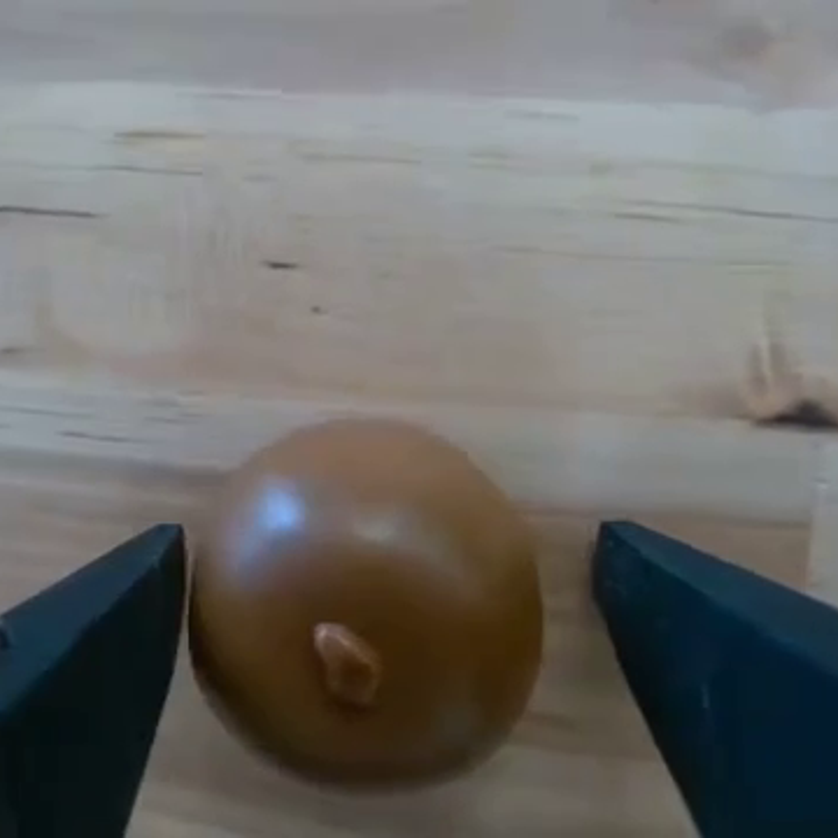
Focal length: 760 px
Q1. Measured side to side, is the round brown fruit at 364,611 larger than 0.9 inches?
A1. Yep

